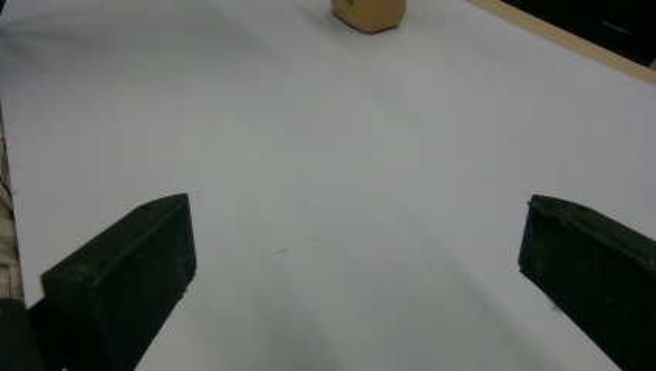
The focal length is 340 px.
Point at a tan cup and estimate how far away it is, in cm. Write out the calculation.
Pixel: (372, 16)
Opposite edges: (336, 17), (403, 17)
Apparent size = 403 - 336 = 67 px
Physical size ≈ 7.1 cm
Depth = focal length * physical size / apparent size = 340 * 7.1 / 67 = 36.0 cm
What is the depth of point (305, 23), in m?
0.366
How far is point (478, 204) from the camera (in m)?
0.216
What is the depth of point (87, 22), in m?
0.343
